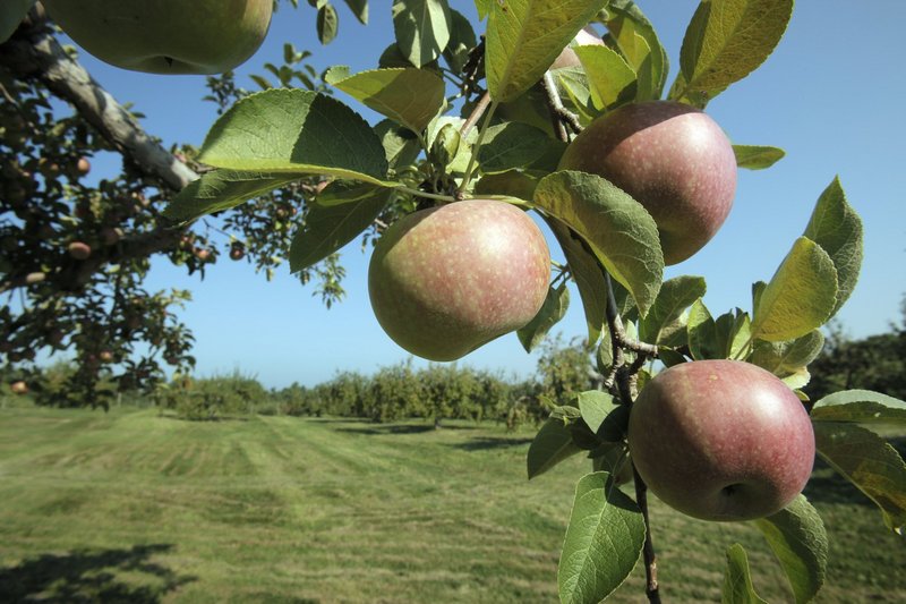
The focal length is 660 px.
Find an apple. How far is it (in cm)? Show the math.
Pixel: (459, 277)
Edges: (375, 308), (545, 243)
Size in the image = sqrt((545 - 375)^2 + (308 - 243)^2) = 182 px
Actual size ≈ 8.3 cm
Distance = focal length * actual size / size in the image = 660 * 8.3 / 182 = 30.1 cm
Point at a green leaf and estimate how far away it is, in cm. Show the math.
Pixel: (296, 138)
Edges: (212, 129), (382, 147)
Size in the image = sqrt((382 - 212)^2 + (147 - 129)^2) = 171 px
Actual size ≈ 6.5 cm
Distance = focal length * actual size / size in the image = 660 * 6.5 / 171 = 25.1 cm
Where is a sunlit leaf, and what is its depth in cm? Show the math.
Pixel: (608, 229)
Edges: (554, 172), (659, 288)
Size in the image = sqrt((659 - 554)^2 + (288 - 172)^2) = 156 px
Actual size ≈ 6.3 cm
Distance = focal length * actual size / size in the image = 660 * 6.3 / 156 = 26.7 cm
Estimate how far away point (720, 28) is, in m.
0.285
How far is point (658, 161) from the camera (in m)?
0.303
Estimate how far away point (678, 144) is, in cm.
30.3
